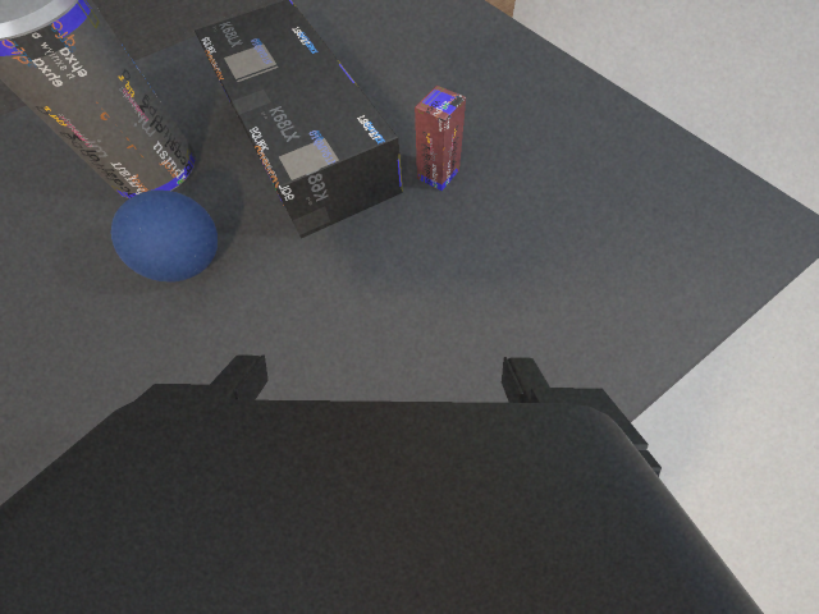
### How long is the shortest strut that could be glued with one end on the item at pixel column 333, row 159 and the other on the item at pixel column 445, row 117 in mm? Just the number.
16

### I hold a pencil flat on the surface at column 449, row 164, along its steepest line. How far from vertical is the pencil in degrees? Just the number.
0

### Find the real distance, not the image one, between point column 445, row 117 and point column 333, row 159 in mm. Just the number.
73

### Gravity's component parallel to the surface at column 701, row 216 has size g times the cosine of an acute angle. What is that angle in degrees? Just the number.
90

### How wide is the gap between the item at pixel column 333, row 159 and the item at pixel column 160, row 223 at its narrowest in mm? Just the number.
45

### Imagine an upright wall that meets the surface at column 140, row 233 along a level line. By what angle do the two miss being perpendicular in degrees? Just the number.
33

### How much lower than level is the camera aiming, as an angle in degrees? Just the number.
64

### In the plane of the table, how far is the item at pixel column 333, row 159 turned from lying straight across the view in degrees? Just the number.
61

